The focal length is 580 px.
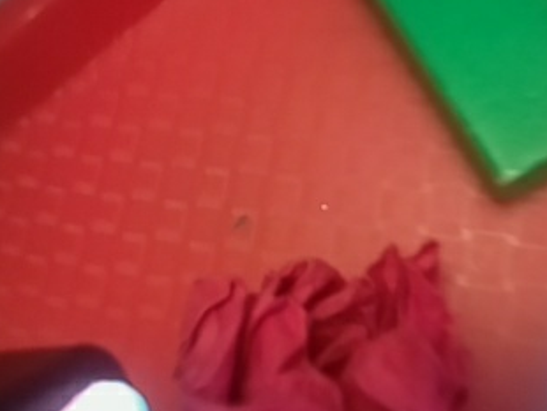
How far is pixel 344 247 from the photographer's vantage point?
0.114 m

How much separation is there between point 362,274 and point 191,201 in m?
0.040

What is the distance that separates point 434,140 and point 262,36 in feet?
0.149

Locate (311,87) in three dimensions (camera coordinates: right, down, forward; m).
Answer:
(0.008, -0.025, 0.123)

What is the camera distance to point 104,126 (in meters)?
0.137

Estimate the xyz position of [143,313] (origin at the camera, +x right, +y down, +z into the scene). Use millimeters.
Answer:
(-27, 22, 125)

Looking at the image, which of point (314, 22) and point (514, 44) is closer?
point (514, 44)

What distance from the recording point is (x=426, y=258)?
0.348 ft

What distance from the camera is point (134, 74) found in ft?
0.450

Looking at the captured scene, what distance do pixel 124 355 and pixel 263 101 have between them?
0.060m

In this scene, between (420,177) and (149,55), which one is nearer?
(420,177)

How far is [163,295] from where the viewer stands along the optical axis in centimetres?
12.5

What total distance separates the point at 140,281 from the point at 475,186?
7.2 centimetres

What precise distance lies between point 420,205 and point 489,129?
22mm

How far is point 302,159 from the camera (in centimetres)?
12.0

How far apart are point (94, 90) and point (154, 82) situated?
0.050 ft

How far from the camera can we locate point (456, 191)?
0.109m

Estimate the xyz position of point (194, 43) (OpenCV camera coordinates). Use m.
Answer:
(-0.018, -0.037, 0.134)

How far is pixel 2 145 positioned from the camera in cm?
14.5

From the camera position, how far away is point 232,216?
0.123 metres
